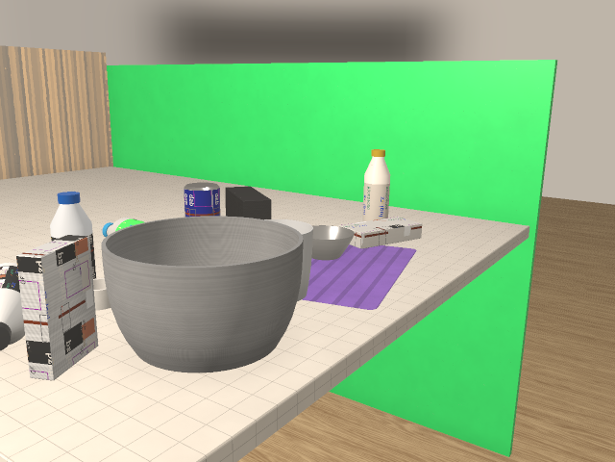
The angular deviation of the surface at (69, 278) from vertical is 0 deg.
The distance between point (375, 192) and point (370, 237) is 0.148 m.
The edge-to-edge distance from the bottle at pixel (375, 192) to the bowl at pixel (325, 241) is 0.166 m.
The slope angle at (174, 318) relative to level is 83 deg.
